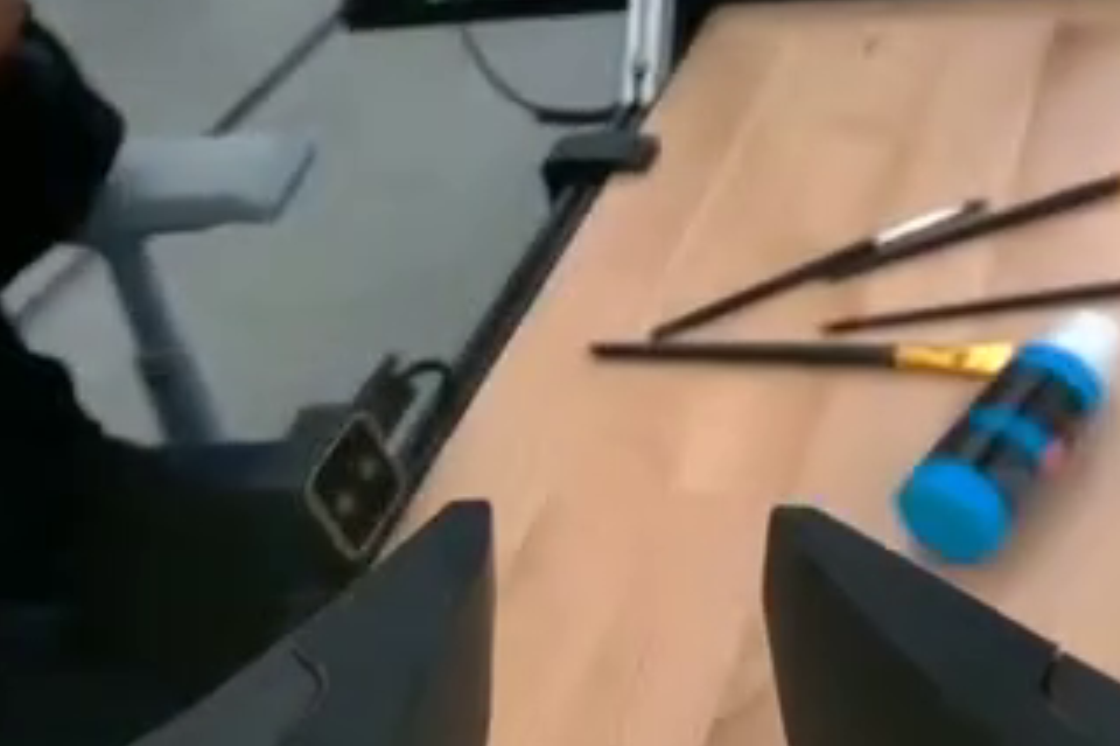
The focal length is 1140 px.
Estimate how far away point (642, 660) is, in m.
0.38
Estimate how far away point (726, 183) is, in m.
0.56
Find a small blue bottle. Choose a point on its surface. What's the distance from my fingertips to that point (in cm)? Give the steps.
Where the fingertips would meet: at (650, 596), depth ≈ 10.9 cm
Small blue bottle: at (1013, 436), depth ≈ 35.8 cm
Forward = object depth - fingertip depth = 35.8 - 10.9 = 24.9 cm
Right of the fingertips ≈ 13.9 cm
Down from the fingertips ≈ -0.8 cm
Straight-line distance = √(forward² + right² + down²) = √(24.9² + 13.9² + (-0.8)²) = 28.5 cm
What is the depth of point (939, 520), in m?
0.35
